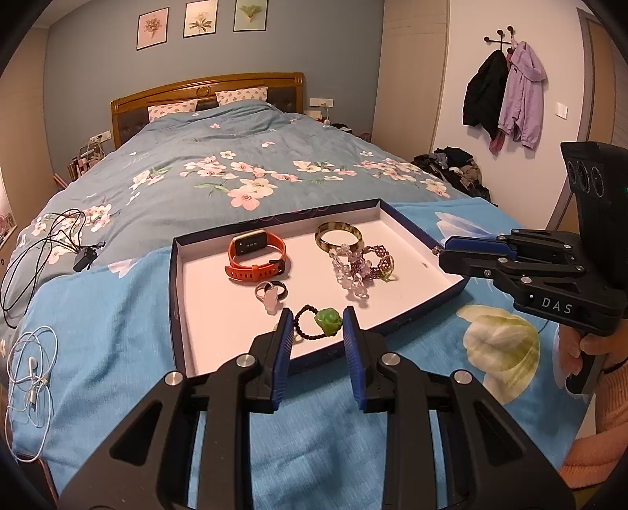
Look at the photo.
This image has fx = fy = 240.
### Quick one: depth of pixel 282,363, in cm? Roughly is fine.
8 cm

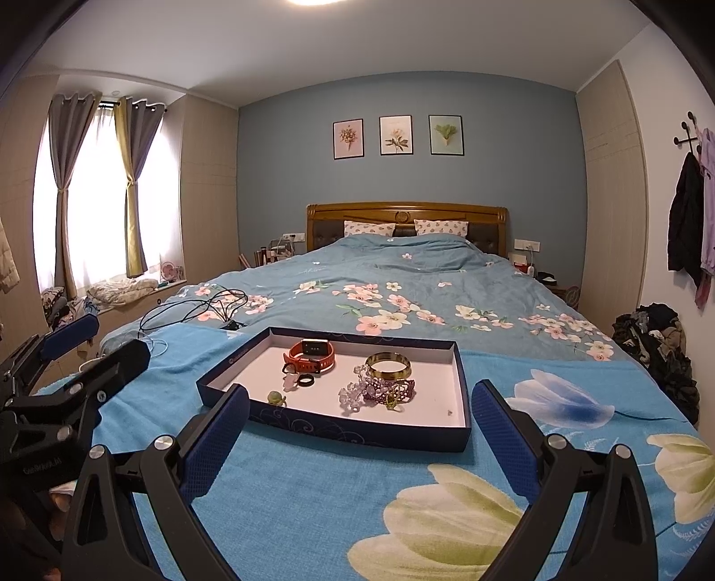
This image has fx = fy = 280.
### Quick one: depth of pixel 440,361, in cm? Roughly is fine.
38 cm

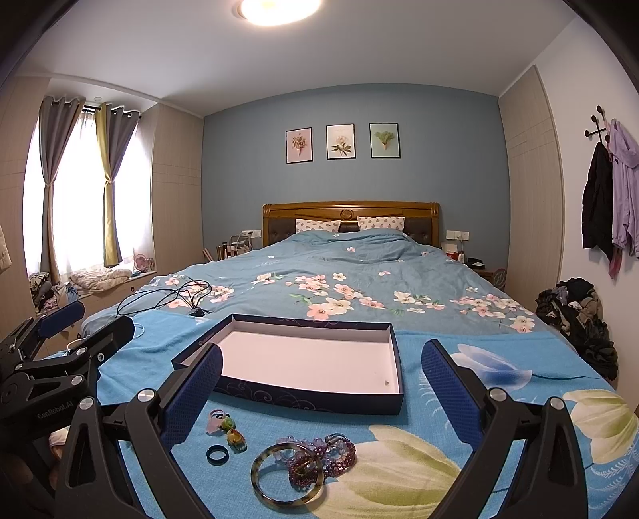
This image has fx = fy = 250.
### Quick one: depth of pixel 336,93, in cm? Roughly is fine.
210 cm

